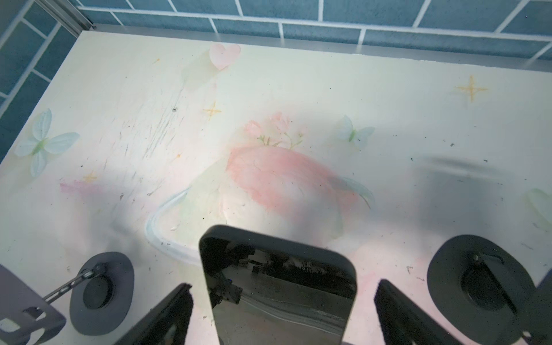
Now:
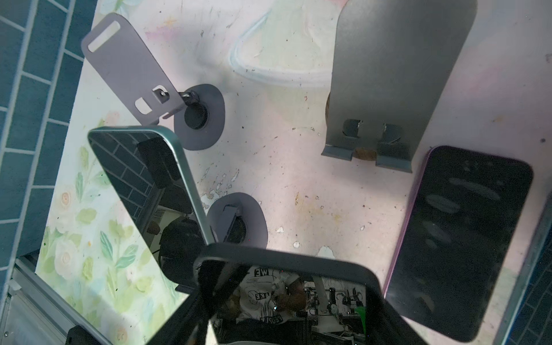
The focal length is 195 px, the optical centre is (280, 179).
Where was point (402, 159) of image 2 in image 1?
out of view
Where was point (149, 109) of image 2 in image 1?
[17, 327]
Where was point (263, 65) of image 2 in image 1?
[179, 240]
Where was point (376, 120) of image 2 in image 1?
out of view
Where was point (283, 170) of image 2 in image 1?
out of view
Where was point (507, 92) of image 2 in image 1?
hidden
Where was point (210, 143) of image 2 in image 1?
[111, 327]
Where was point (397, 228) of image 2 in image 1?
out of view
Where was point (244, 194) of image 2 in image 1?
out of view
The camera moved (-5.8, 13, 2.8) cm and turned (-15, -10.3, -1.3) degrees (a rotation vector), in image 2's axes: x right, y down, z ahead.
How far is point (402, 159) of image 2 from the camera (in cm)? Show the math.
Same point in image 1: out of view, so can't triangulate
Estimated depth ≈ 15.4 cm
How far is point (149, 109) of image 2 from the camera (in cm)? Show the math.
Same point in image 1: (17, 327)
Lens distortion: small, but non-square pixels can throw off triangulation
Estimated depth ≈ 20.5 cm
